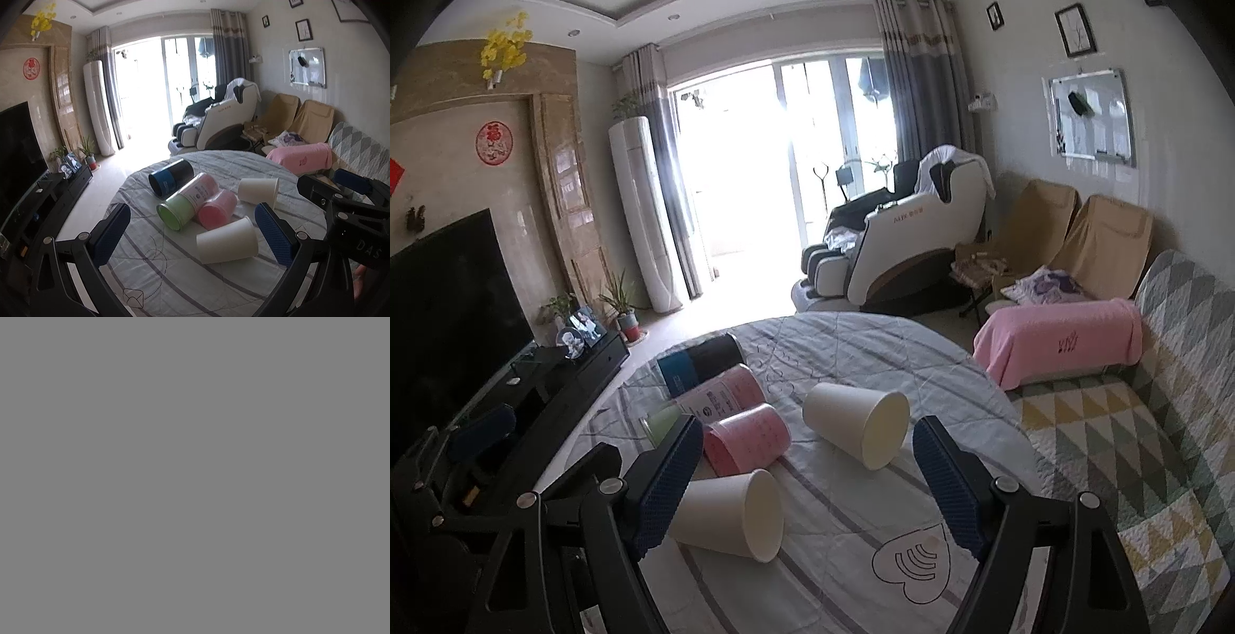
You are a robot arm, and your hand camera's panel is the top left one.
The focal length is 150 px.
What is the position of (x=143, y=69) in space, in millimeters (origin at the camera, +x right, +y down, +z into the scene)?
(-981, -1846, 2526)

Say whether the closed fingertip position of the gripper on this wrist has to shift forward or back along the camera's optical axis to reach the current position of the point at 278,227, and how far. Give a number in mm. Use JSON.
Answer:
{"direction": "back", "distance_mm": 56}

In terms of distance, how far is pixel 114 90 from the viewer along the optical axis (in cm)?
228.8

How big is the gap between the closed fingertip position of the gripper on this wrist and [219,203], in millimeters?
147

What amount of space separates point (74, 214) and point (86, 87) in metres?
1.996

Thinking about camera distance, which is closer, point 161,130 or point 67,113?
point 67,113

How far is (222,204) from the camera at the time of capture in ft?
0.848

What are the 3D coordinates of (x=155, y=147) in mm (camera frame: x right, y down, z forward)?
(-624, -220, 2547)

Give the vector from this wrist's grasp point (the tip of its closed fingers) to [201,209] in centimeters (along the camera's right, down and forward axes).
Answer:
(2.0, 5.6, 14.1)

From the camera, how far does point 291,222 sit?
248 millimetres

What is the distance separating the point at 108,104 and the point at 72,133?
923mm

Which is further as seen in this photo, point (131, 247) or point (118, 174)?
point (118, 174)

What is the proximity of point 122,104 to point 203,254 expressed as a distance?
10.769 ft

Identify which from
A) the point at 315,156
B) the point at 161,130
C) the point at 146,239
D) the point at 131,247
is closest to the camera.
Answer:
the point at 131,247

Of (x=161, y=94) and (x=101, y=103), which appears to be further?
(x=161, y=94)

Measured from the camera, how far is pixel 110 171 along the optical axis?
6.376 ft

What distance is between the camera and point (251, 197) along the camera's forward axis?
0.303 metres

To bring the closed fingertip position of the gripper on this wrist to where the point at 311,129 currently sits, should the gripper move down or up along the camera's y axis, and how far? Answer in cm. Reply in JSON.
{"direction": "up", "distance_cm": 33.9}

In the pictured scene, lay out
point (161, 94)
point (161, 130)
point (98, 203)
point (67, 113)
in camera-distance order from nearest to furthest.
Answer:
point (98, 203)
point (67, 113)
point (161, 94)
point (161, 130)

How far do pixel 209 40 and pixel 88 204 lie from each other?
3334mm

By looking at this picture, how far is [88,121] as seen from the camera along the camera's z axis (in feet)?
7.191

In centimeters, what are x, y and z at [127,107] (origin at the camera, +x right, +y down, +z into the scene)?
(-136.4, -114.1, 286.7)

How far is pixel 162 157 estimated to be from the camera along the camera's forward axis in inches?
86.54

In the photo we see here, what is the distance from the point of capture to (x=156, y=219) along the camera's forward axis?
0.309 meters

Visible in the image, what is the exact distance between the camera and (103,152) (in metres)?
2.428

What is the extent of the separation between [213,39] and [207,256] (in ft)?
9.737

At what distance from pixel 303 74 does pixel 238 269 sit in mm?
1877
